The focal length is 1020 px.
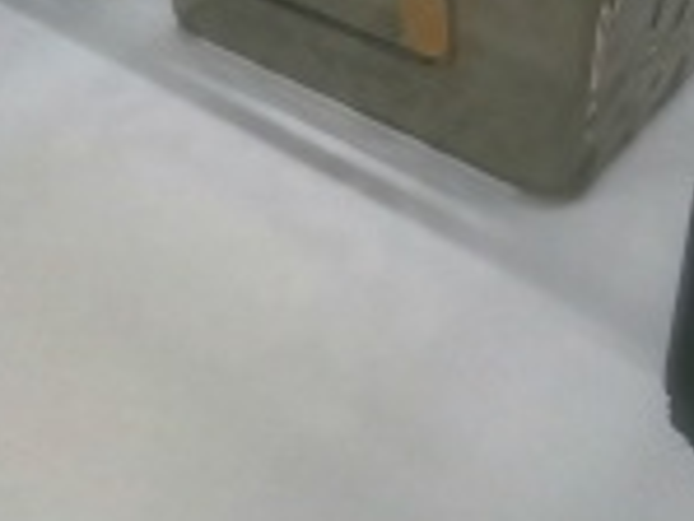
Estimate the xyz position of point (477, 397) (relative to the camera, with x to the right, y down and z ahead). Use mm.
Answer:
(28, 30, 234)

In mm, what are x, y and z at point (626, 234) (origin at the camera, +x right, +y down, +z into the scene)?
(68, -7, 262)

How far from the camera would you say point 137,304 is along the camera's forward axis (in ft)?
0.842

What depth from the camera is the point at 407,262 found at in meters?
0.261

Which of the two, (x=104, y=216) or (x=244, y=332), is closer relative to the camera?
(x=244, y=332)

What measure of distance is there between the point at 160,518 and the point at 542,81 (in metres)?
0.131

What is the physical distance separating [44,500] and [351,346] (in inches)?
3.09

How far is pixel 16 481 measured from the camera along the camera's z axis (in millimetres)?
225

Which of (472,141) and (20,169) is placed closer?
(472,141)

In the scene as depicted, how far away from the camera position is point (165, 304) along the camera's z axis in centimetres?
25.7

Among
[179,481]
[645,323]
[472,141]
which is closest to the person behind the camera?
[179,481]

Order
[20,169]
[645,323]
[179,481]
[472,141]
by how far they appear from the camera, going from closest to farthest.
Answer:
[179,481] → [645,323] → [472,141] → [20,169]

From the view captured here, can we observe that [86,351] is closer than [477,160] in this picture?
Yes

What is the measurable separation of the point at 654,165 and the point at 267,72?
0.117 meters

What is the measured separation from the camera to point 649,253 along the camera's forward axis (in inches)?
10.17

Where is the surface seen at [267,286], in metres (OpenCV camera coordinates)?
(-0.021, 0.006, 0.259)

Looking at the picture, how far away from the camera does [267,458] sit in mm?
227

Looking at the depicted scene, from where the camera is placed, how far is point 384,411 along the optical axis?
0.764ft

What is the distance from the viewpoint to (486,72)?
0.819ft

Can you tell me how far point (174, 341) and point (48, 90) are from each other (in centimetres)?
11.7

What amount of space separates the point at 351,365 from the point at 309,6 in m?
0.103

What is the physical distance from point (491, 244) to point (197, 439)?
0.089 m

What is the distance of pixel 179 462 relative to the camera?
8.94 inches
